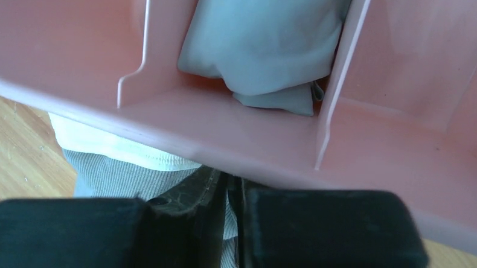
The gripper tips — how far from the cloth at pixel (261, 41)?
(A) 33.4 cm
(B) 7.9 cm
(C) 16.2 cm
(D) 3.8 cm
(B)
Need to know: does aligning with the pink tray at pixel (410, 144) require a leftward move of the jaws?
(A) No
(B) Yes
(A)
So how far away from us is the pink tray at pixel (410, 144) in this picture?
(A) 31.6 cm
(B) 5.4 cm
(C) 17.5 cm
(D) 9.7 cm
(D)
